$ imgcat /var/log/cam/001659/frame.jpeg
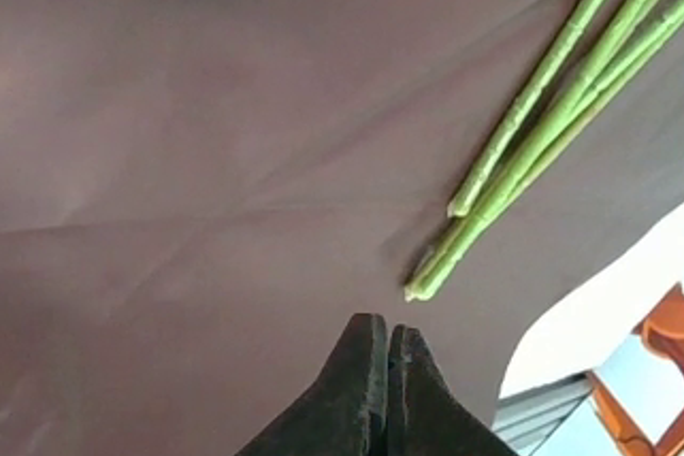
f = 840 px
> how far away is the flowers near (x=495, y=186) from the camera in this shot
approx. 28.4 centimeters
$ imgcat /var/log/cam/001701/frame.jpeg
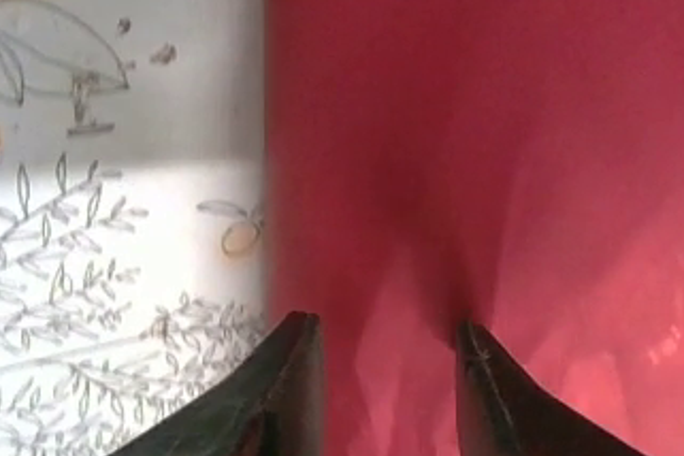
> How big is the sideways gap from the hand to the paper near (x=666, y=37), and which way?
right 5.3 centimeters
